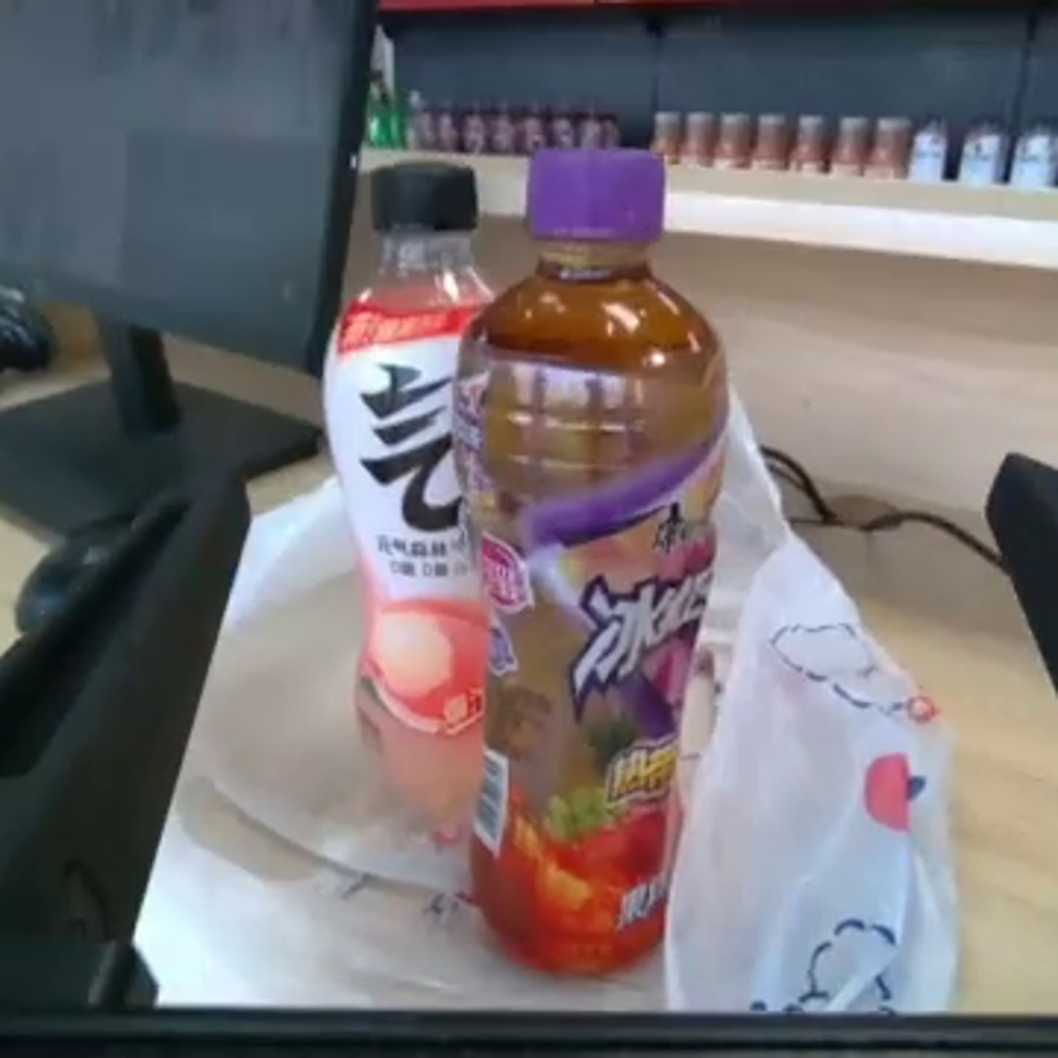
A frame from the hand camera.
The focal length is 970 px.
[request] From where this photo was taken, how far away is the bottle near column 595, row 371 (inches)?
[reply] 8.0 in
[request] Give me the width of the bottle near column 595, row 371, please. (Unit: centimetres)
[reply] 5.6 cm
